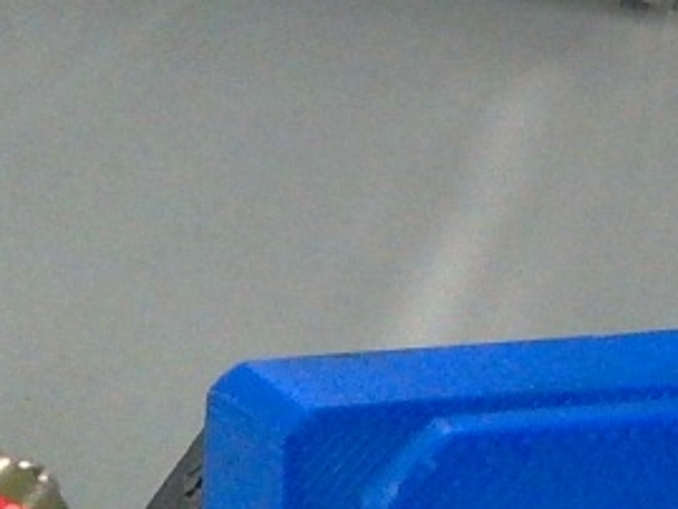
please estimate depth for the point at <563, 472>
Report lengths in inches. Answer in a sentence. The distance between the lens and the point at <563, 472> is 2.7 inches.
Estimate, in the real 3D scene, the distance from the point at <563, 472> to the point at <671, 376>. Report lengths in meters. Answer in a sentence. The point at <563, 472> and the point at <671, 376> sit about 0.011 meters from each other.
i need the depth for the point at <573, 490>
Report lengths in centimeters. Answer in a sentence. The distance from the camera to the point at <573, 490> is 6.8 centimeters.
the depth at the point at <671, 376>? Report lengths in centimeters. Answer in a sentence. The camera sees the point at <671, 376> at a depth of 7.1 centimeters.
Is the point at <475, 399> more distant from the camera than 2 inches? Yes
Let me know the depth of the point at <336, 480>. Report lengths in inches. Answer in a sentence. Along the camera's viewing axis, the point at <336, 480> is 2.7 inches out.
